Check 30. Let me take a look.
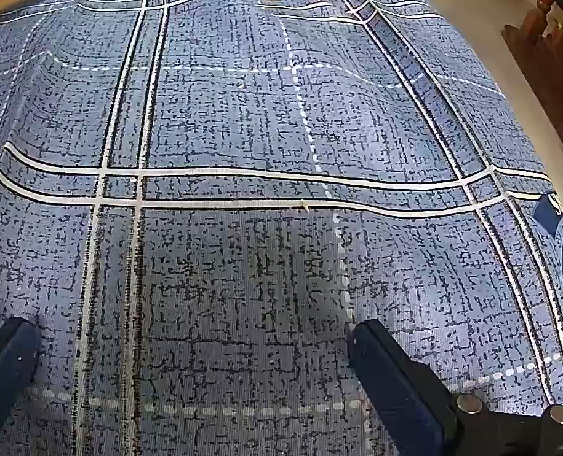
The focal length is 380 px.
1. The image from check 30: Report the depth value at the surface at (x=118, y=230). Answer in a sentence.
The z-distance from the camera to the surface at (x=118, y=230) is 124 mm.
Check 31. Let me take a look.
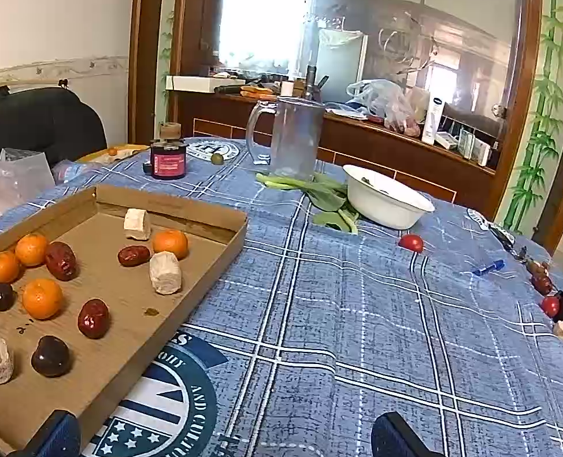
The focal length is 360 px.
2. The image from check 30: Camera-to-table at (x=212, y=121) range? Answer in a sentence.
Looking through the camera, the table at (x=212, y=121) is about 158 mm away.
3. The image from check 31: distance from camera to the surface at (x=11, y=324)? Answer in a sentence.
The distance from the camera to the surface at (x=11, y=324) is 210 mm.
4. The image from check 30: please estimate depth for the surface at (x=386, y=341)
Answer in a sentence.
As far as I can tell, the surface at (x=386, y=341) is 98 mm from the camera.
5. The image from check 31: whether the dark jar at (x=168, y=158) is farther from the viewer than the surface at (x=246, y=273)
yes
